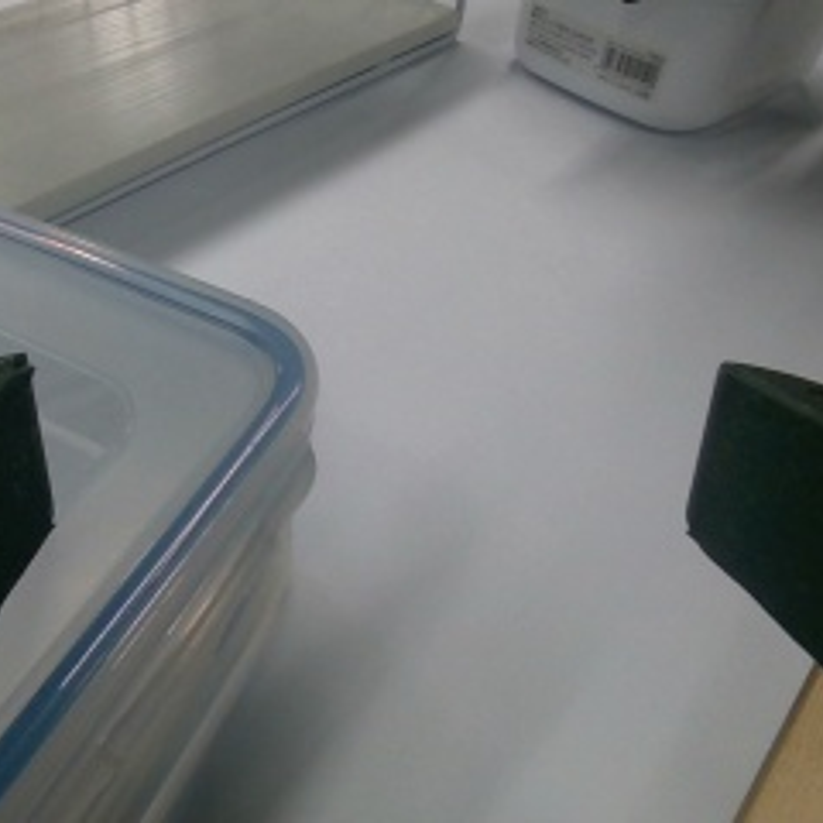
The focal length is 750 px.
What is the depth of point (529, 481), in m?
0.194
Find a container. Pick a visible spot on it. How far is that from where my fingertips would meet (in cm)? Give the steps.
Where the fingertips would meet: at (385, 424), depth ~ 11.2 cm
Container: at (673, 60), depth ~ 29.7 cm
Forward = object depth - fingertip depth = 29.7 - 11.2 = 18.5 cm
Right of the fingertips ~ 13.3 cm
Down from the fingertips ~ -14.4 cm
Straight-line distance = sqrt(forward**2 + right**2 + down**2) = sqrt(18.5**2 + 13.3**2 + (-14.4)**2) = 27.0 cm
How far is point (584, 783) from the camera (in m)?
0.144
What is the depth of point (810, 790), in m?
0.145
